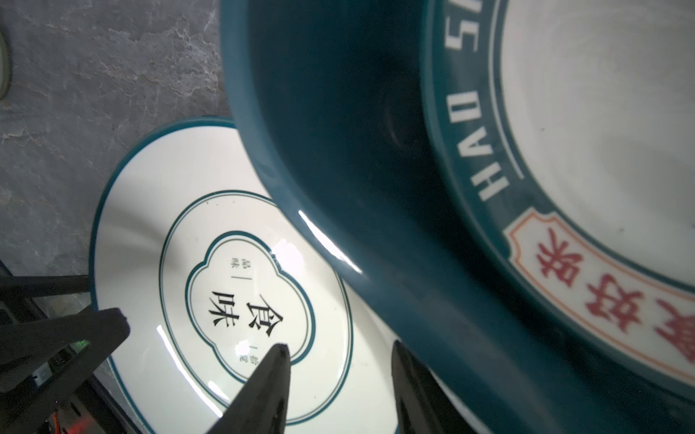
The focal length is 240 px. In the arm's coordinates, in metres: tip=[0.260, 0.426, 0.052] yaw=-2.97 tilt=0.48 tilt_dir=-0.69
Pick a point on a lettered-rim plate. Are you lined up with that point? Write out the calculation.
Lettered-rim plate: at (628, 308)
Spot straight below the gripper: (351, 323)
Error right in the picture ≈ 0.088 m
Error up in the picture ≈ 0.027 m
Picture right, in the arm's axes = (cos(yaw), sin(yaw)) = (cos(-2.97), sin(-2.97)) = (-0.985, -0.171)
Picture up, in the arm's axes = (-sin(yaw), cos(yaw)) = (0.171, -0.985)
Move = error right × picture right + error up × picture up = 0.088 × (-0.985, -0.171) + 0.027 × (0.171, -0.985) = (-0.082, -0.042) m
Target = tip + move = (0.260, 0.426) + (-0.082, -0.042) = (0.178, 0.384) m
Distance to move = √((-0.082)² + (-0.042)²) = 0.092 m
Lined up (within 0.02 m)? 0.092 ≥ 0.02, so no
